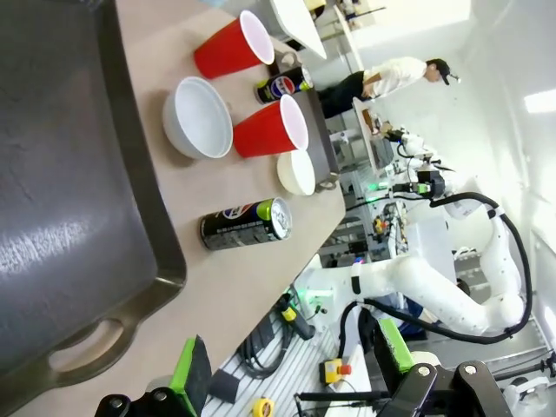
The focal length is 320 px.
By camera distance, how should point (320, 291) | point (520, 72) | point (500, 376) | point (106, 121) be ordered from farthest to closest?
1. point (520, 72)
2. point (320, 291)
3. point (500, 376)
4. point (106, 121)

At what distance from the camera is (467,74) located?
336.8cm

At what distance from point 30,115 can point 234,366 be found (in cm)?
69.9

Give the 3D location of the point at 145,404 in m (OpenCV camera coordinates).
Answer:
(-0.039, 0.058, 0.080)

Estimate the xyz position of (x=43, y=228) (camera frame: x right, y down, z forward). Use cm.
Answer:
(-20.5, 1.2, 23.3)

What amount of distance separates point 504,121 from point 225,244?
4.35m

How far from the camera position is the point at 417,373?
8.2 cm

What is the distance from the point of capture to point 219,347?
425mm

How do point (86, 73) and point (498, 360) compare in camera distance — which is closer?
point (86, 73)

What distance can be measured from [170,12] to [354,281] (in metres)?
0.95

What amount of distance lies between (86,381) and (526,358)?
16.674 ft

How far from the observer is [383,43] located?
3265 mm

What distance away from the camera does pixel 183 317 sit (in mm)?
380

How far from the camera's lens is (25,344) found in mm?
190

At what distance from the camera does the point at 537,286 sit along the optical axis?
3221 mm

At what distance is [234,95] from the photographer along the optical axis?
0.59 meters

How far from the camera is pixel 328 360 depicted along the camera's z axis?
1.18 metres

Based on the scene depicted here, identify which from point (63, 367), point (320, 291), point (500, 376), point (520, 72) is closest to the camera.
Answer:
point (63, 367)

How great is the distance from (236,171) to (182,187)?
154 millimetres

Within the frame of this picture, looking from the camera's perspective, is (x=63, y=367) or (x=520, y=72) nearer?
(x=63, y=367)

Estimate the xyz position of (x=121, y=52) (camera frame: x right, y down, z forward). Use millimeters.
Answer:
(-172, -187, 301)

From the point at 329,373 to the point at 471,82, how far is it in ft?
13.61

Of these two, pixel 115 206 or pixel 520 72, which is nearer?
pixel 115 206
